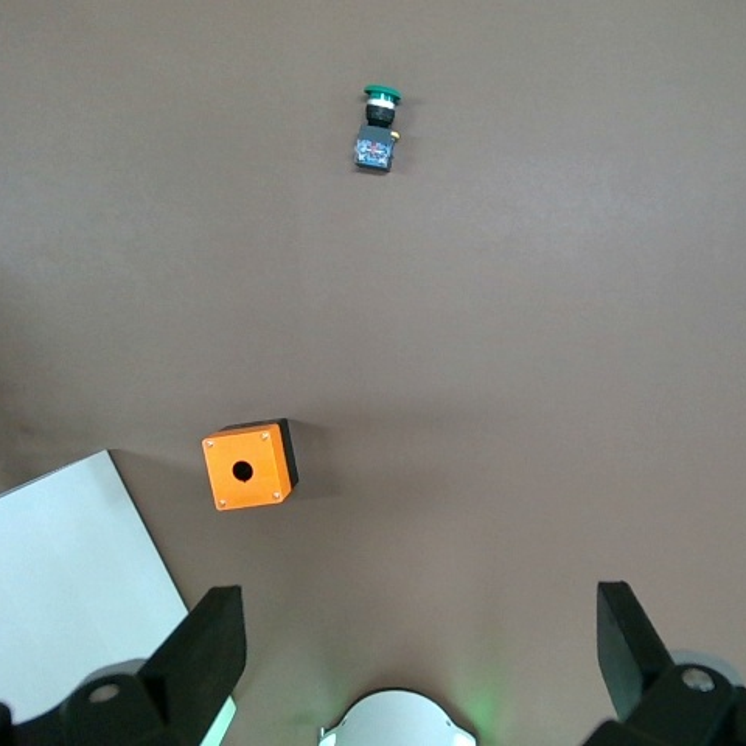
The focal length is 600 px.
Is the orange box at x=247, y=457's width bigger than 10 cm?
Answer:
No.
